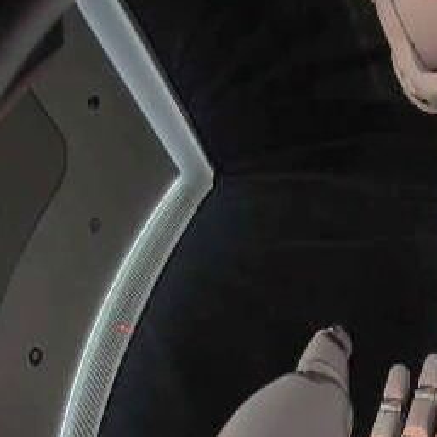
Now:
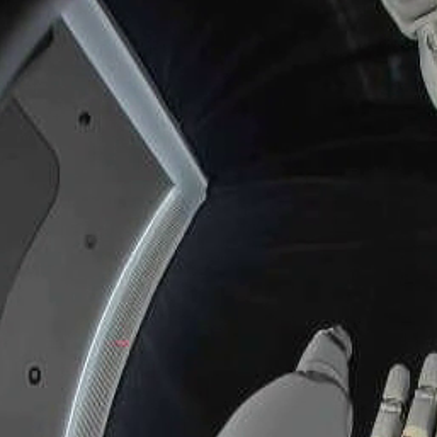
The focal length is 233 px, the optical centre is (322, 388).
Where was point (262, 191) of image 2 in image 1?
[268, 184]
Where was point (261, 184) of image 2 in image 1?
[267, 177]
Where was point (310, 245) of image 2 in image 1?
[314, 241]
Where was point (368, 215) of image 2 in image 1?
[372, 213]
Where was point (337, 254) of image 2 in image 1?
[340, 251]
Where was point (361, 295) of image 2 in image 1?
[362, 292]
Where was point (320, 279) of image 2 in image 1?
[323, 275]
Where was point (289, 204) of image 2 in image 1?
[295, 199]
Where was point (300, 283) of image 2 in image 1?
[302, 277]
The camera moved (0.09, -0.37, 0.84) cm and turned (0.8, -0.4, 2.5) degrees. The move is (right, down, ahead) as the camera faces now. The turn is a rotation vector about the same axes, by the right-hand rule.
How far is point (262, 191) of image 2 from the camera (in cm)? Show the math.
Same point in image 1: (268, 184)
Lens distortion: too large to triangulate
Depth: about 113.7 cm
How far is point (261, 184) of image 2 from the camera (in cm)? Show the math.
Same point in image 1: (267, 177)
Lens distortion: too large to triangulate
Depth: about 117.7 cm
